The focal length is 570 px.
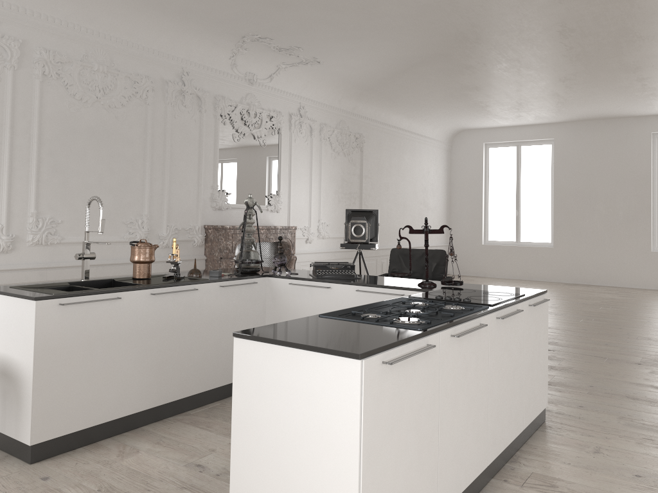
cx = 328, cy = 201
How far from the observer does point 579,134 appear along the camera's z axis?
13.4 m

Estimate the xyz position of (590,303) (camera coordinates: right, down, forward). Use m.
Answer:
(4.56, 1.78, 9.89)

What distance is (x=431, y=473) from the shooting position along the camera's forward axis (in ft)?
7.60

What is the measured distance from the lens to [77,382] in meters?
3.23

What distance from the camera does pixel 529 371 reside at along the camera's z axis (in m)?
3.49

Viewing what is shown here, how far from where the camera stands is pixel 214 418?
3775 mm

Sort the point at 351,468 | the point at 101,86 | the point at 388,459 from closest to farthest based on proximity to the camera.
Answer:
1. the point at 351,468
2. the point at 388,459
3. the point at 101,86

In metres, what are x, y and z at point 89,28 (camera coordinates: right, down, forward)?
(-2.73, -1.97, 6.48)

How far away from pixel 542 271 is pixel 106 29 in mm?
11138

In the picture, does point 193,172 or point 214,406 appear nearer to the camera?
point 214,406

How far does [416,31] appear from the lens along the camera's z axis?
24.2 ft

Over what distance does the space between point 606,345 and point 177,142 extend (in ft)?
19.0

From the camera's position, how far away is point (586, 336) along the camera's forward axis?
686 cm

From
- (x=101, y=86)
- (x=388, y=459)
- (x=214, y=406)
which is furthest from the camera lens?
(x=101, y=86)

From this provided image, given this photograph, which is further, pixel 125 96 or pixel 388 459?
pixel 125 96

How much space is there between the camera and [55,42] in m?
6.17

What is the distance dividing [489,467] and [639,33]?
6398 millimetres

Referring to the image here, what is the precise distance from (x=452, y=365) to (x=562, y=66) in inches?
299

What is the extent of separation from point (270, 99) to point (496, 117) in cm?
623

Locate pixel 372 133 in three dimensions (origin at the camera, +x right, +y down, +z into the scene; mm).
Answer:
(899, -1410, 11780)

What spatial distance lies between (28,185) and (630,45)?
25.4 ft

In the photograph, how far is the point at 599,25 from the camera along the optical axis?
701 cm

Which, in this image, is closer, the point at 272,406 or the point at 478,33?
the point at 272,406
